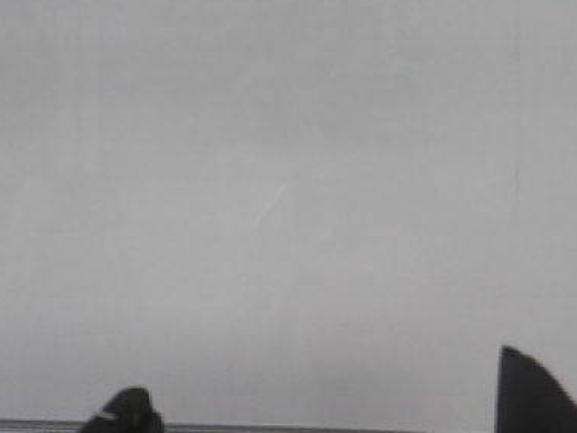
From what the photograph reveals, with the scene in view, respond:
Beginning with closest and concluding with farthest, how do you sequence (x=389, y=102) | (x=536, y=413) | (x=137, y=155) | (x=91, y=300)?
1. (x=536, y=413)
2. (x=389, y=102)
3. (x=137, y=155)
4. (x=91, y=300)

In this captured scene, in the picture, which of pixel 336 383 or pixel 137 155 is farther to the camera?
pixel 336 383

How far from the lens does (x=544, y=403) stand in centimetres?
9.9

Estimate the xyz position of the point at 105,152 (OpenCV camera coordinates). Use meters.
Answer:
(-0.074, -0.026, 0.310)

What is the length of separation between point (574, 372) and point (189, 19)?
23.6 centimetres

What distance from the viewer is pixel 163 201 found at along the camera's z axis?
321 millimetres

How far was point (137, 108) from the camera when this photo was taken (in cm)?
29.9

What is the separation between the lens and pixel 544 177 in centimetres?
29.9

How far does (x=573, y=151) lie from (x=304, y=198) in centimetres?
10.8

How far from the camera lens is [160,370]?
37.5 cm

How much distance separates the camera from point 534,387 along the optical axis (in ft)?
0.345

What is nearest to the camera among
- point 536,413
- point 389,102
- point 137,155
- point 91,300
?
point 536,413

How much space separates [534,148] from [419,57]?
0.195 ft

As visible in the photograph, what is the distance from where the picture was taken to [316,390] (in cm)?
37.3

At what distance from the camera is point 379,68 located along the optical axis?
28.2 centimetres

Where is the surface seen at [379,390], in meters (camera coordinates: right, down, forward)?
(0.045, 0.086, 0.370)

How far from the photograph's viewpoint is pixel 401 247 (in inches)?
12.70

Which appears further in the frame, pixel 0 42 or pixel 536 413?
pixel 0 42

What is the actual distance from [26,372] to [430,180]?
0.733 feet

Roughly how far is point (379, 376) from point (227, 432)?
8.9 centimetres

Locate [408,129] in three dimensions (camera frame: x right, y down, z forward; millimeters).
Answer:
(47, -34, 293)

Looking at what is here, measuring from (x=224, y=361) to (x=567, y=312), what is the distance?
0.530 feet
